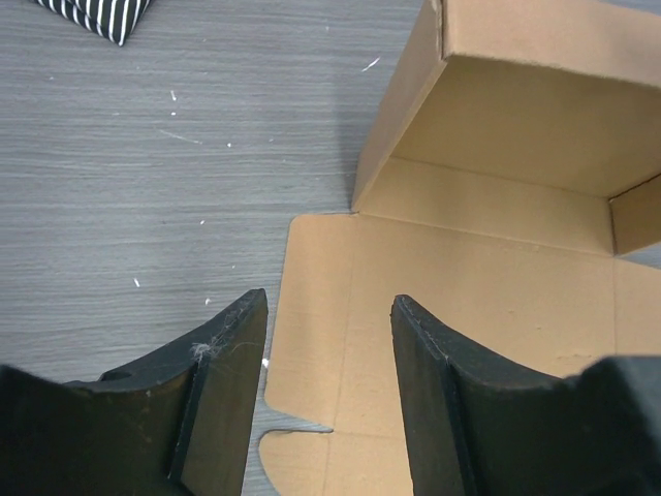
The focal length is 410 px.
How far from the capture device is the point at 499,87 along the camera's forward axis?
0.850 feet

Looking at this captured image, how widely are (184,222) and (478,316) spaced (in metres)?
0.262

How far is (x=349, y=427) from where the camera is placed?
318 millimetres

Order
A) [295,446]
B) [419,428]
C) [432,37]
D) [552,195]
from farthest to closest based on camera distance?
[552,195], [295,446], [432,37], [419,428]

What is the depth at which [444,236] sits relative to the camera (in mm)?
362

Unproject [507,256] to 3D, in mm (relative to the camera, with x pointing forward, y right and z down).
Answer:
(367, 161, 6)

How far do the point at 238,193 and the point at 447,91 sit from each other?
0.600 ft

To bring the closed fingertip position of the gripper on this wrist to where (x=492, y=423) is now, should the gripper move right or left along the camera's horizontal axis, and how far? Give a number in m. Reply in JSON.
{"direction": "right", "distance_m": 0.025}

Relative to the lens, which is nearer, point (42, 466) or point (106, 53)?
point (42, 466)

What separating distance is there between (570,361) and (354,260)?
21.2cm

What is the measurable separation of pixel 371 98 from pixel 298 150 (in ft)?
0.290

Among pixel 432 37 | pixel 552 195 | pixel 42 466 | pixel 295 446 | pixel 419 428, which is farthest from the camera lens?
pixel 552 195

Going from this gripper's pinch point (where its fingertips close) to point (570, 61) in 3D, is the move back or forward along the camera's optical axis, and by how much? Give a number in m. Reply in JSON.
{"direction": "forward", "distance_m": 0.034}

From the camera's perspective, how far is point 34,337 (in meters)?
0.298

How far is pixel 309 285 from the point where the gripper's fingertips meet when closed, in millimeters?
188

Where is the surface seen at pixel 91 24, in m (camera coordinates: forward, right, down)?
(0.348, -0.209, -0.196)

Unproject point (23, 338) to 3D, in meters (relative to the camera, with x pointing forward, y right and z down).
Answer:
(0.297, -0.229, 0.066)

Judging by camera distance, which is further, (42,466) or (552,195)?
(552,195)

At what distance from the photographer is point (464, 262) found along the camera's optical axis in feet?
1.180

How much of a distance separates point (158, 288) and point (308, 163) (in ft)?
0.534

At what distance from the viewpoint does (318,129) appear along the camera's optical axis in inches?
14.43

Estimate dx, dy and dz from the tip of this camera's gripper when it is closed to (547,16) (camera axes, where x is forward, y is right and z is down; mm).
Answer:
(40, 105, -128)

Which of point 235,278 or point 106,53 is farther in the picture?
point 106,53

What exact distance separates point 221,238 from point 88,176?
12.0 cm

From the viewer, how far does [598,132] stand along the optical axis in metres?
0.291

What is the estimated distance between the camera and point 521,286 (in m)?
0.363

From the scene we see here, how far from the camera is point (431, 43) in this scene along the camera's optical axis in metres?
0.196
